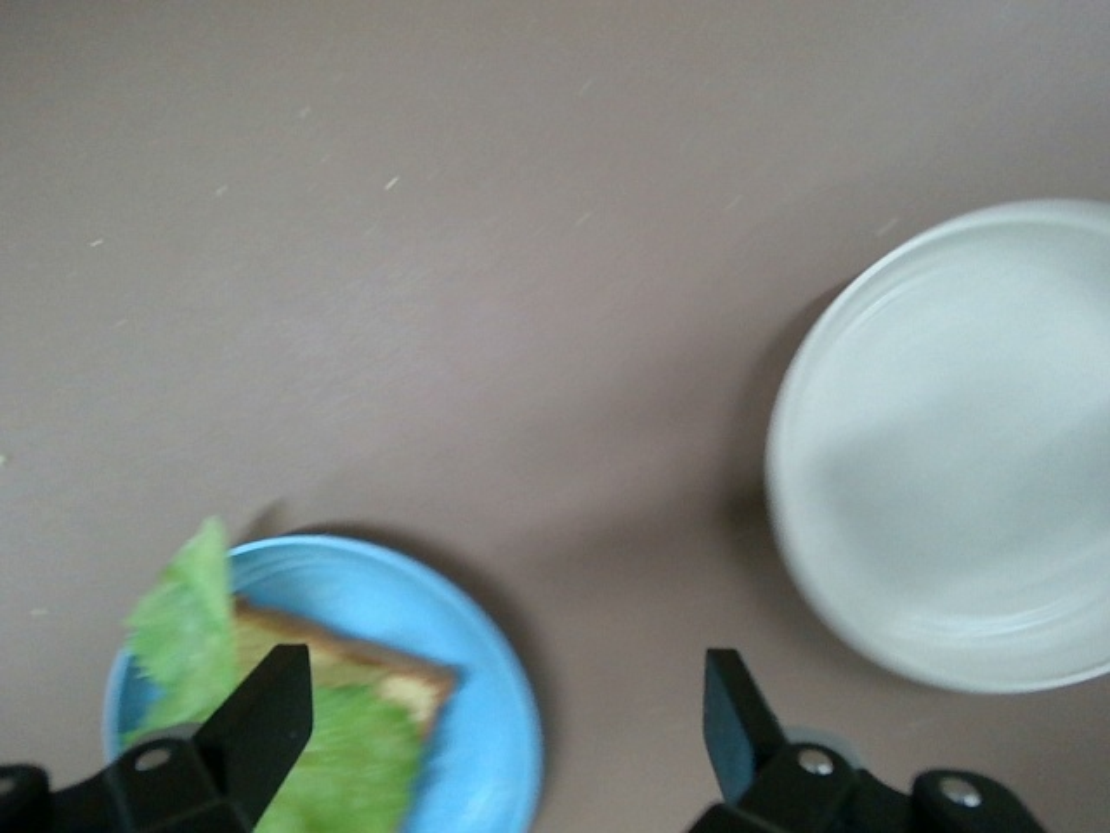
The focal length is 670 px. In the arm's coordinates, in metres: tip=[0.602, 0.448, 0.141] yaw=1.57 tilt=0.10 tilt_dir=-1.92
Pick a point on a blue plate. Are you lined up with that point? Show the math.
Blue plate: at (359, 589)
Where the gripper would land: (563, 524)
Error right in the picture ≈ -0.092 m
Error up in the picture ≈ -0.027 m
Picture right, in the arm's axes = (cos(yaw), sin(yaw)) = (cos(1.57), sin(1.57)) = (0.001, 1.000)
Picture up, in the arm's axes = (-sin(yaw), cos(yaw)) = (-1.000, 0.001)
Move = error right × picture right + error up × picture up = -0.092 × (0.001, 1.000) + (-0.027) × (-1.000, 0.001) = (0.027, -0.092) m
Target = tip + move = (0.602, 0.448) + (0.027, -0.092) = (0.629, 0.356) m
Length of the move = √(0.027² + (-0.092)²) = 0.096 m
Lined up (within 0.02 m)? 0.096 ≥ 0.02, so no
